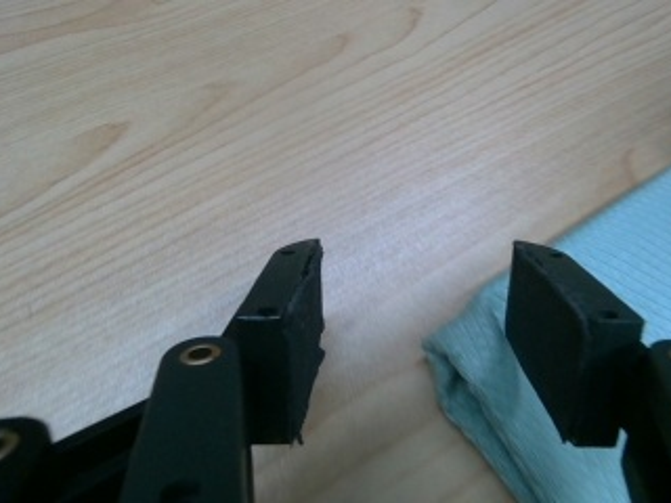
proximity winner the spot at <483, 244> vs the spot at <95, 24>: spot at <483, 244>
the spot at <525, 95> z distance from camera (cm): 15.4
the spot at <474, 235> depth from viewpoint (cm): 12.8
distance camera to the spot at <512, 283> (cm): 9.1
the spot at <535, 460> depth from viewpoint (cm): 9.8
the spot at <659, 376> distance to camera (cm): 5.8
